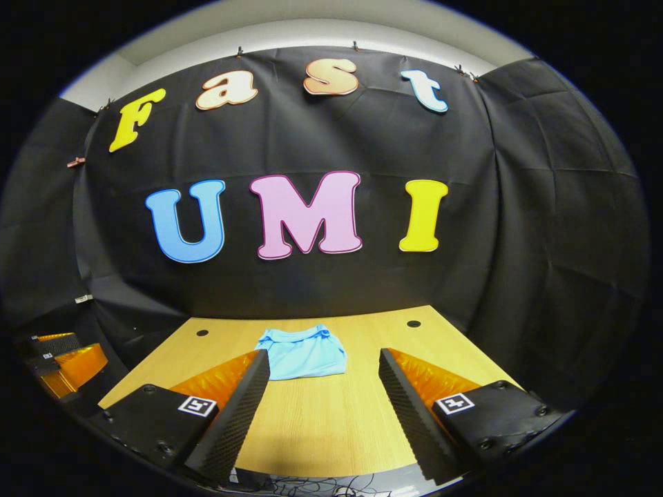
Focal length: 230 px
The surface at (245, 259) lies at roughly 742 mm from the camera.
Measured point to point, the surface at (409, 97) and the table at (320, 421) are 1168 mm apart.
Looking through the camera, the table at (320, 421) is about 345 mm away.
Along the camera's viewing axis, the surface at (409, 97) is 623 mm out.
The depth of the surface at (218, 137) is 602 mm.
